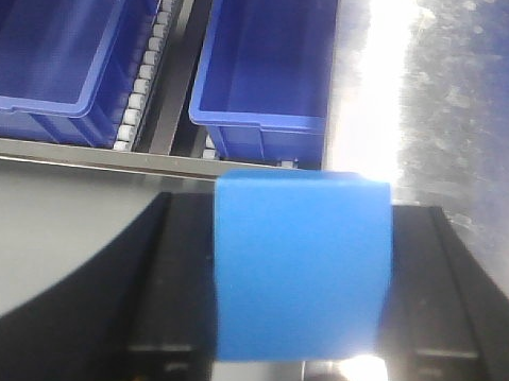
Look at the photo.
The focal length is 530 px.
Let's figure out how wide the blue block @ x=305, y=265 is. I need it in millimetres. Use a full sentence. Edge to edge, the blue block @ x=305, y=265 spans 32 millimetres.
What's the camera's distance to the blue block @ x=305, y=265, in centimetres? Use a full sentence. The blue block @ x=305, y=265 sits 9.6 centimetres from the camera.
